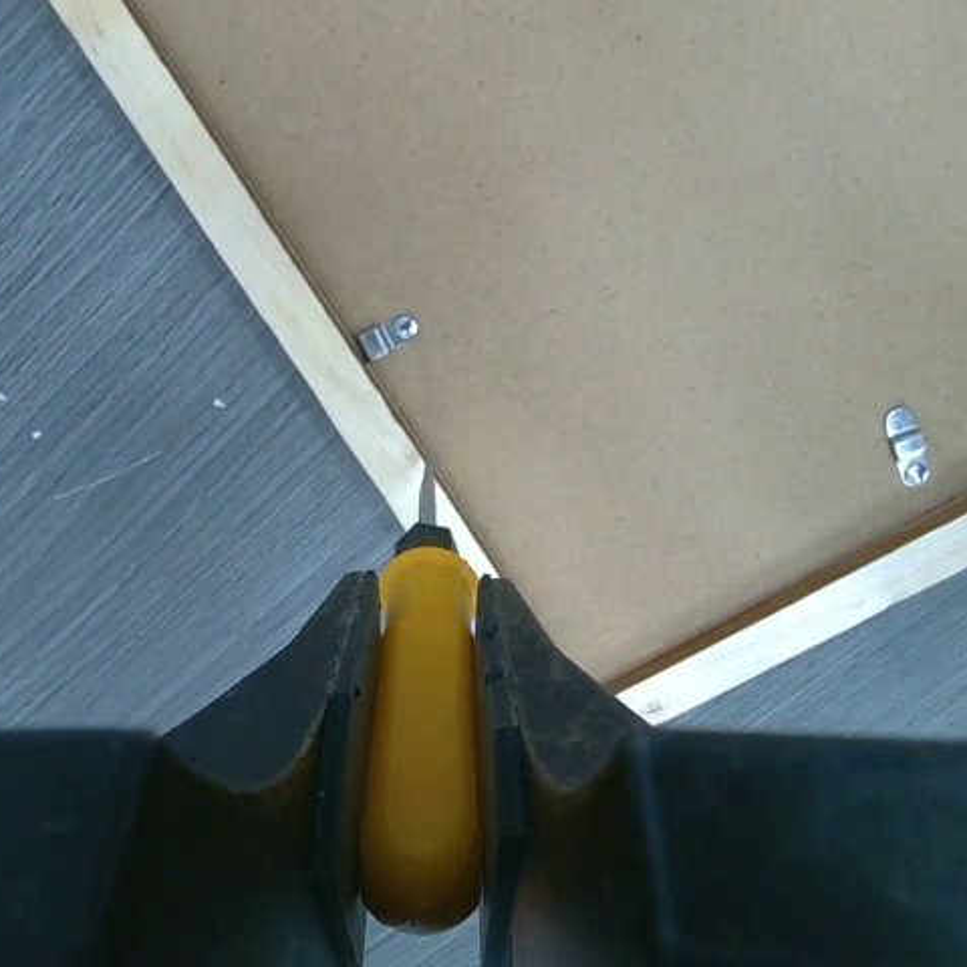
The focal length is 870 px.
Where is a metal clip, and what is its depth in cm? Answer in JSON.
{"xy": [903, 428], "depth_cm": 23.7}
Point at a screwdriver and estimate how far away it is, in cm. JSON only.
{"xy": [422, 746], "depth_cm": 10.3}
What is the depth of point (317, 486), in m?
0.25
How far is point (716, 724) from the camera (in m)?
0.27
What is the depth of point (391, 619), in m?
0.13
